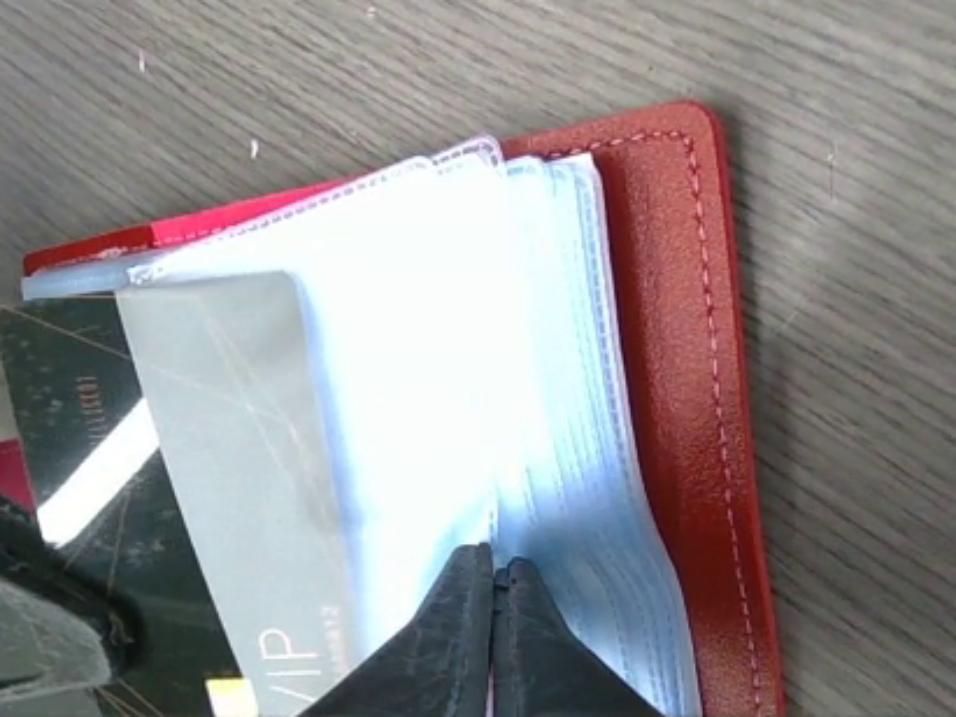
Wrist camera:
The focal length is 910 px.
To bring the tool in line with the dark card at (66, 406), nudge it left.
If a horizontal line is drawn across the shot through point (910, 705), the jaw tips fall above it.
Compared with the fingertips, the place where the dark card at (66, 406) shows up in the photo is higher.
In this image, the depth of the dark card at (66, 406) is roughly 15 centimetres.
